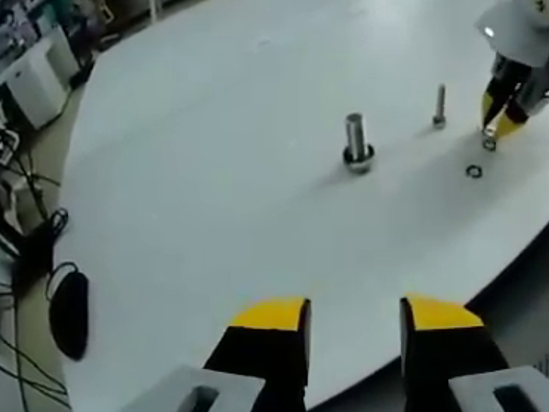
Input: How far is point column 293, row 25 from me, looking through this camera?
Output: 24.1 inches, roughly.
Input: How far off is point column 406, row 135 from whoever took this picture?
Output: Roughly 13.8 inches.
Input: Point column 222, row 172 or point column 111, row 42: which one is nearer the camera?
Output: Closer: point column 222, row 172
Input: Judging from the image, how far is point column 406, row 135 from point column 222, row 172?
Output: approx 9.2 inches
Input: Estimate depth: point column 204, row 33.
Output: About 28.5 inches.
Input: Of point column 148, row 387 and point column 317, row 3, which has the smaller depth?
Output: I'd say point column 148, row 387.
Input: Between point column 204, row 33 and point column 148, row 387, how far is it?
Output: 30.5 inches or so.
